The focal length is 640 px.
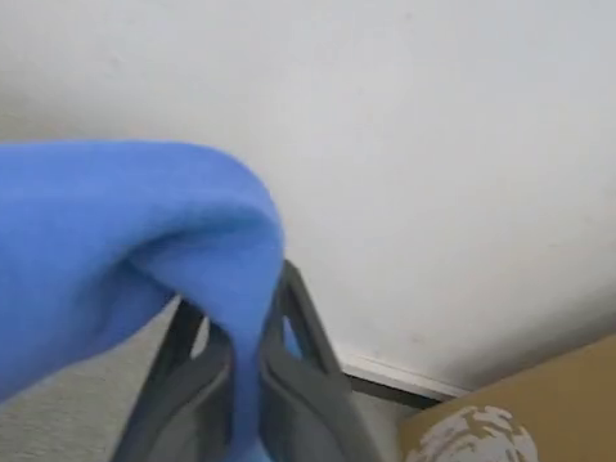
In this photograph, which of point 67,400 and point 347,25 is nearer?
point 67,400

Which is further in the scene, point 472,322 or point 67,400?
point 472,322

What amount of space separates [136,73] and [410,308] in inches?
16.22

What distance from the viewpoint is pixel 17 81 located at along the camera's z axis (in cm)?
43.2

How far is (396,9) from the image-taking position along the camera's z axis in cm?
40.0

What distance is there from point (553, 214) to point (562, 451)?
28.9cm

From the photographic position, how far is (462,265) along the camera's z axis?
0.646 meters

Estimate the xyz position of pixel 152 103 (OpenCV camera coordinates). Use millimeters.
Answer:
(-115, -94, 456)

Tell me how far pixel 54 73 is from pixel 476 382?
697 millimetres

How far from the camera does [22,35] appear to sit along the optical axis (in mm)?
401

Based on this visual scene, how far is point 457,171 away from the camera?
53.2cm

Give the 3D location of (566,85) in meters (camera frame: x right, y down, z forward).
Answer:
(0.179, -0.102, 0.458)

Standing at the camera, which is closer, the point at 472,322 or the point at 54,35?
the point at 54,35

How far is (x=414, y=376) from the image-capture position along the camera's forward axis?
86.8 cm

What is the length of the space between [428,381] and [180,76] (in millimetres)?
595

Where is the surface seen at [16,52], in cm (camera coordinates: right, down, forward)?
(-20.0, -12.2, 41.2)

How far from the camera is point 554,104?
47.5 centimetres

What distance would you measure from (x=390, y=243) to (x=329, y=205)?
0.084 meters

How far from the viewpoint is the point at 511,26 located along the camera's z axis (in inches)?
16.33

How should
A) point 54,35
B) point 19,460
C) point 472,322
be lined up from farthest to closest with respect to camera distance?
point 472,322 > point 54,35 > point 19,460

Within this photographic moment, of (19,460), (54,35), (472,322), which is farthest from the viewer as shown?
(472,322)

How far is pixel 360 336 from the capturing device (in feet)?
2.520

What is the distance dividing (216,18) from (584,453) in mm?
585
